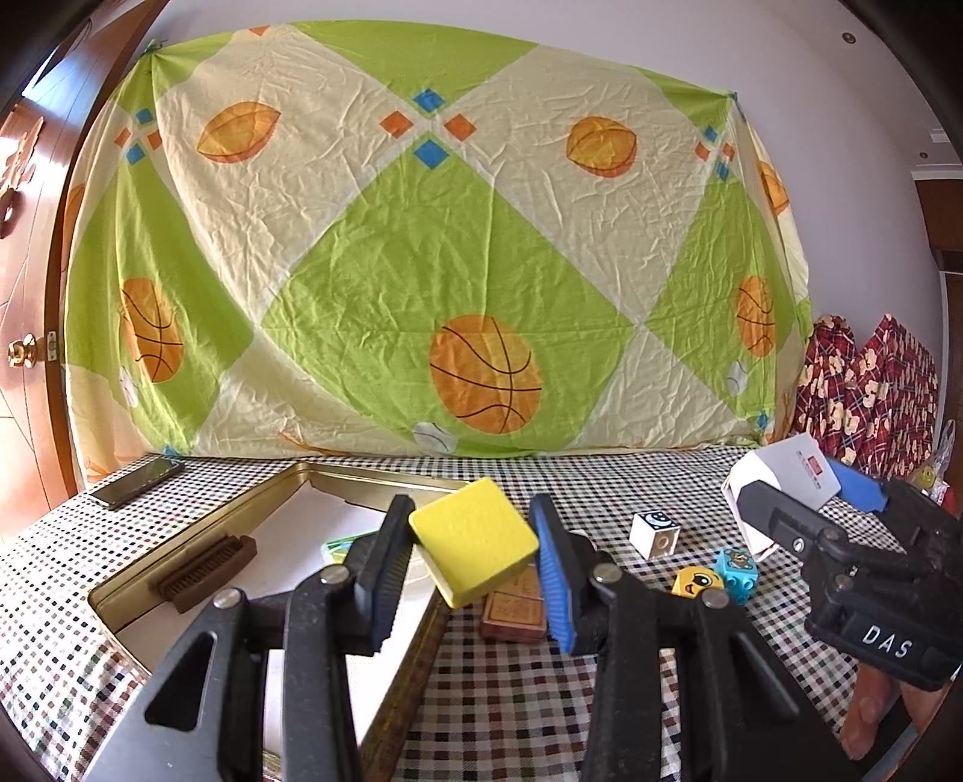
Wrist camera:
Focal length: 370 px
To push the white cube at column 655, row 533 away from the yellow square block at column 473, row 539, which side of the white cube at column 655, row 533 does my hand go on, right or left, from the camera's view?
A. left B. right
A
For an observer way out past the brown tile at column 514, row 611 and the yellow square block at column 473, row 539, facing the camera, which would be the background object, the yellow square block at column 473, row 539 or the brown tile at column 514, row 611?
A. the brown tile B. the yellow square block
B
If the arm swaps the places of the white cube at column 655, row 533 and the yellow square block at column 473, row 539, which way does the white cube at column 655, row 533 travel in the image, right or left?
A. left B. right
A
